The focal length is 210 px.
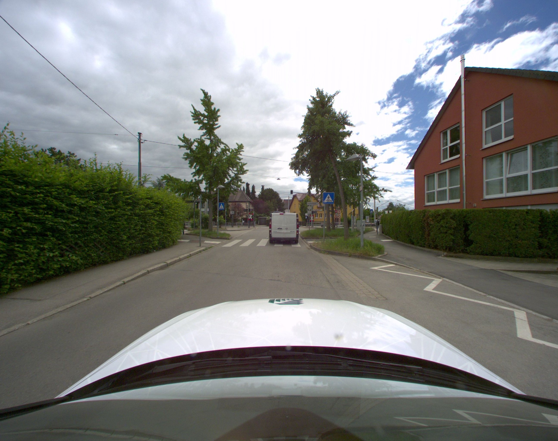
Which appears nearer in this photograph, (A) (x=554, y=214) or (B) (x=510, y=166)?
(A) (x=554, y=214)

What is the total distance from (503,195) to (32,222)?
58.3 ft

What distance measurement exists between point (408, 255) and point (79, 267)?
11.2 m

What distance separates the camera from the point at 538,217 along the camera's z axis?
7.97 meters

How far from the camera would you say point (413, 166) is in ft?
55.7

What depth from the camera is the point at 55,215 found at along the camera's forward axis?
17.5 ft

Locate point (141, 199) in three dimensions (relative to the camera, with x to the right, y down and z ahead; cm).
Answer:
(-576, -79, 847)

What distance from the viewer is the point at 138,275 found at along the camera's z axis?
577 cm

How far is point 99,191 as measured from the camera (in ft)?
21.9

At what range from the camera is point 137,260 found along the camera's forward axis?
7428 mm

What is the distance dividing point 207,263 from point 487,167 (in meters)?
15.0

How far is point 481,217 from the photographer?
8.11 m

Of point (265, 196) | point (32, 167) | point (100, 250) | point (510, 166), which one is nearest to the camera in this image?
point (32, 167)

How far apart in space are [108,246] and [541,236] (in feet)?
51.5

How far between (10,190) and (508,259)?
48.4ft

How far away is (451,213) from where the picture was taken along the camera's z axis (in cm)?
854

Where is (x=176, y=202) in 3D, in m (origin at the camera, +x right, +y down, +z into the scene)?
(-5.89, -0.90, 11.57)

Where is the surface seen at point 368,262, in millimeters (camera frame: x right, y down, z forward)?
(3044, 1504, 7407)

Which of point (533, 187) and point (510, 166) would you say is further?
point (510, 166)

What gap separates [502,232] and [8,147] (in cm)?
1483

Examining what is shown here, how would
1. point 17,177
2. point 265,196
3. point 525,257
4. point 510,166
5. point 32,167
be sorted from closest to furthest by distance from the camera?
point 17,177 → point 32,167 → point 525,257 → point 510,166 → point 265,196

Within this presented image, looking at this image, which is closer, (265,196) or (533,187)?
(533,187)

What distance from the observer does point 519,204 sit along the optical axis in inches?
381
